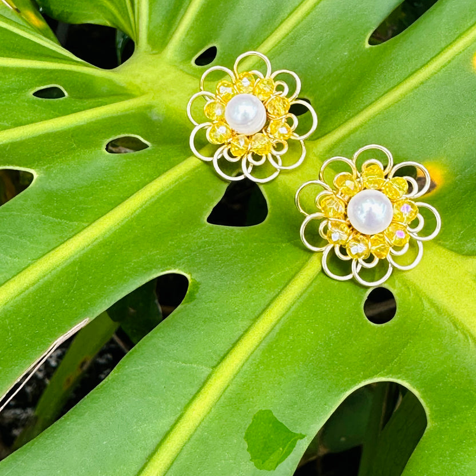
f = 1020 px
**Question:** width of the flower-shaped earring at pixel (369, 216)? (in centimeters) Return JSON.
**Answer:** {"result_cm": 2.9}

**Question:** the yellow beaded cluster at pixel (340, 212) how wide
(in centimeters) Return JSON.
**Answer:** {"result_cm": 2.1}

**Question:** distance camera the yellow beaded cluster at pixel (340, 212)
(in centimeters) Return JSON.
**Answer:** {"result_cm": 22.2}

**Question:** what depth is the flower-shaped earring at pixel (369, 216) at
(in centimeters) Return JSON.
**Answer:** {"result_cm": 21.9}

